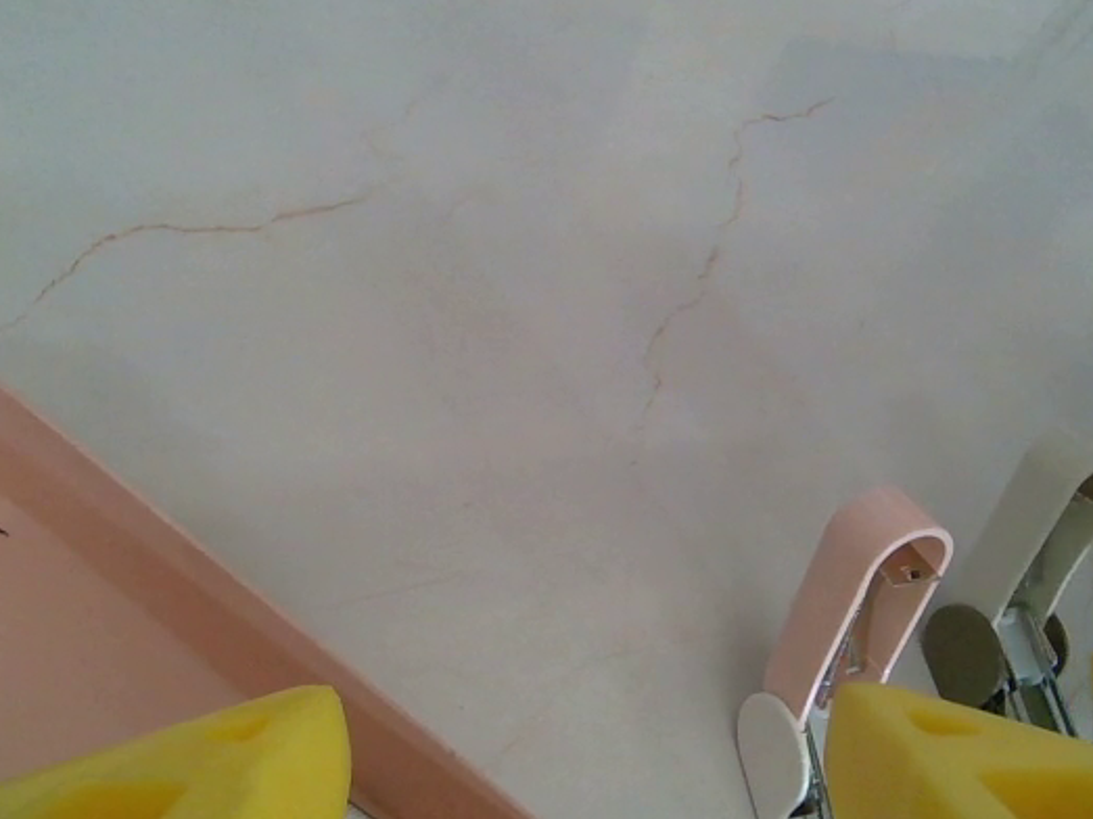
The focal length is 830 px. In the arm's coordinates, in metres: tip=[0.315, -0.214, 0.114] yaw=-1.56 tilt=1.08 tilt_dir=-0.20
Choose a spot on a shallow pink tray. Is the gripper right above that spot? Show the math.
Shallow pink tray: at (72, 611)
Spot straight below the gripper: (466, 808)
Offset right in the image ~ -0.078 m
Offset up in the image ~ 0.039 m
Image right, in the arm's axes = (cos(yaw), sin(yaw)) = (cos(-1.56), sin(-1.56)) = (0.011, -1.000)
Image up, in the arm's axes = (-sin(yaw), cos(yaw)) = (1.000, 0.011)
Move = offset right * image right + offset up * image up = -0.078 * (0.011, -1.000) + 0.039 * (1.000, 0.011) = (0.038, 0.078) m
Target = tip + move = (0.315, -0.214) + (0.038, 0.078) = (0.353, -0.136) m
Distance to move = sqrt(0.038**2 + 0.078**2) = 0.087 m
Lined up (within 0.02 m)? 0.087 >= 0.02, so no
